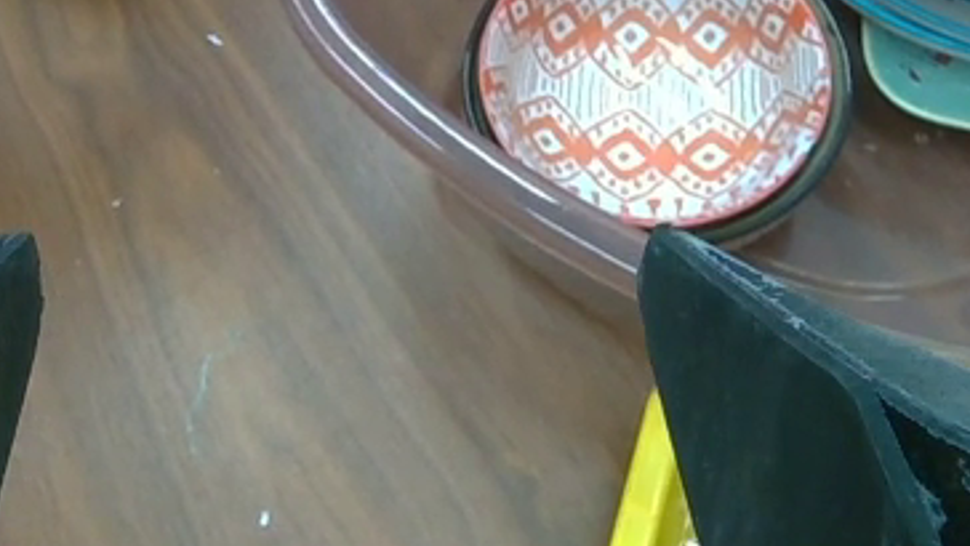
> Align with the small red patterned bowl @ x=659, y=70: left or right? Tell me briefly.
To line up with the small red patterned bowl @ x=659, y=70, the gripper must shift right.
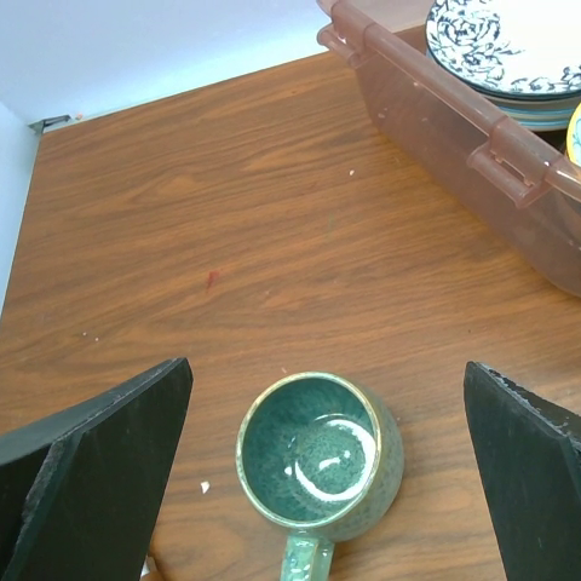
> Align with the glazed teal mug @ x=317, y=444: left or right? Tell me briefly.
To line up with the glazed teal mug @ x=317, y=444, the gripper must shift left.
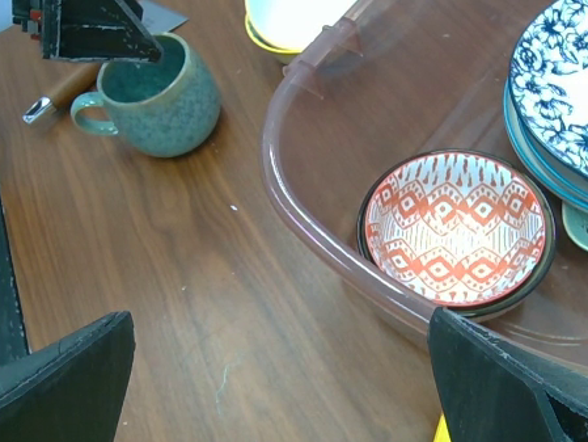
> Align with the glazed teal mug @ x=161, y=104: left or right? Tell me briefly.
To line up with the glazed teal mug @ x=161, y=104, the gripper must shift left.
